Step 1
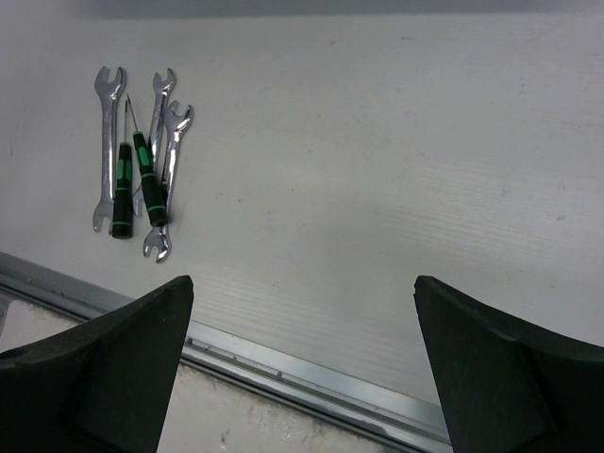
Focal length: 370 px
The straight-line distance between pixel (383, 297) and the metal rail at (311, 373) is 0.082 m.
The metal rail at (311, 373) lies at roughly 0.289 m from the camera.
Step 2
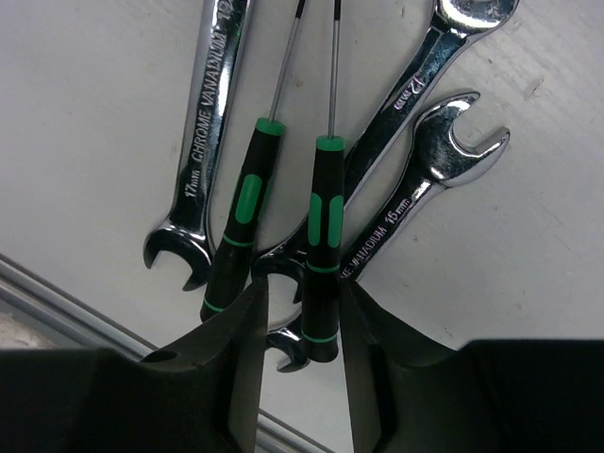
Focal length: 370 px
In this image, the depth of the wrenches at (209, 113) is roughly 0.138 m.
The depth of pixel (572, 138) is 0.127 m.
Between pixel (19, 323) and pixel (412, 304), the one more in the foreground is pixel (412, 304).
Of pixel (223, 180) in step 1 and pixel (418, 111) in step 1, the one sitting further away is pixel (223, 180) in step 1.
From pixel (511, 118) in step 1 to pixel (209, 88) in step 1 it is 0.261 m.
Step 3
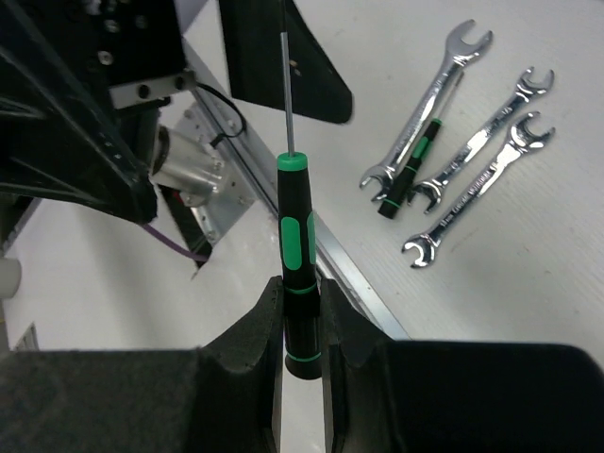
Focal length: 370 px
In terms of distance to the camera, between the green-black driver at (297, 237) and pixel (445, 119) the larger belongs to pixel (445, 119).
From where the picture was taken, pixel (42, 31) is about 0.132 m away.
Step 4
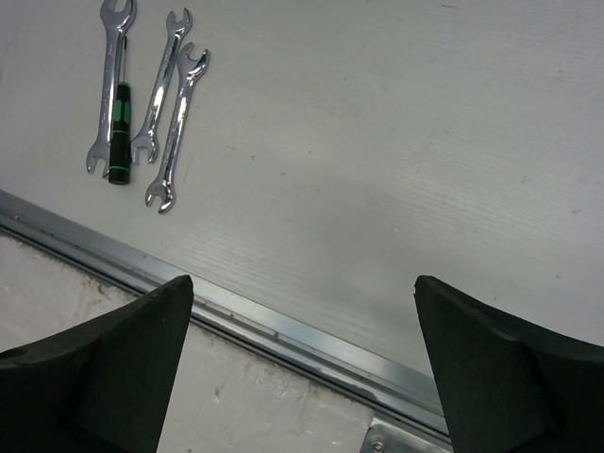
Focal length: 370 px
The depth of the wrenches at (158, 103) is 0.344 m.
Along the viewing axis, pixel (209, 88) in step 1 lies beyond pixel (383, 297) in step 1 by 0.075 m.
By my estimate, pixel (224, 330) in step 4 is 0.313 m from the camera.
